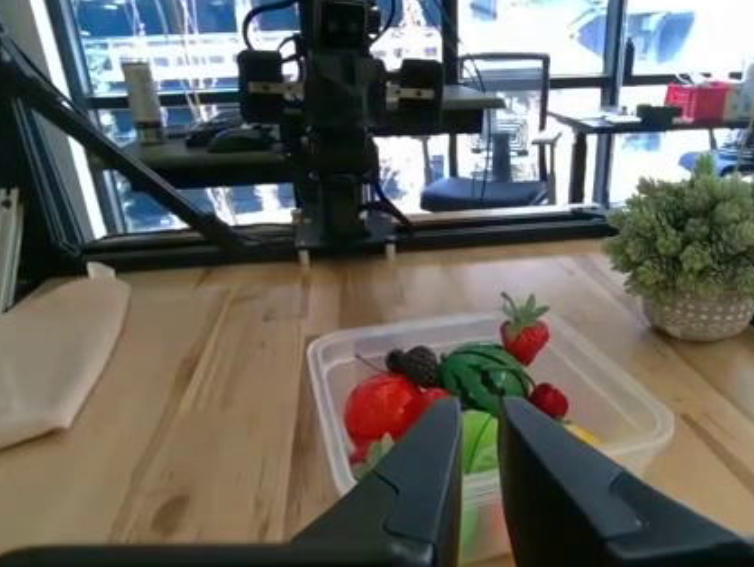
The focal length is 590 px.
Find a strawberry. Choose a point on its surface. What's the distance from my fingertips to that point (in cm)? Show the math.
Where the fingertips would meet: pixel (479, 421), depth ≈ 10.9 cm
Strawberry: pixel (522, 331), depth ≈ 40.2 cm
Forward = object depth - fingertip depth = 40.2 - 10.9 = 29.3 cm
Right of the fingertips ≈ 5.8 cm
Down from the fingertips ≈ -1.2 cm
Total distance = sqrt(forward^2 + right^2 + down^2) = sqrt(29.3^2 + 5.8^2 + (-1.2)^2) = 29.9 cm
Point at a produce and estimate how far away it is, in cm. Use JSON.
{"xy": [377, 418], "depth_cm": 36.9}
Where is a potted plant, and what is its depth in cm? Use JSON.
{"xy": [698, 246], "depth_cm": 47.3}
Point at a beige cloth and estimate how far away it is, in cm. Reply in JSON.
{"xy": [9, 367], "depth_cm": 50.9}
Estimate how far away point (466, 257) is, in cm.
79.5
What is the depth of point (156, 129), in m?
1.189
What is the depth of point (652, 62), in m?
3.484
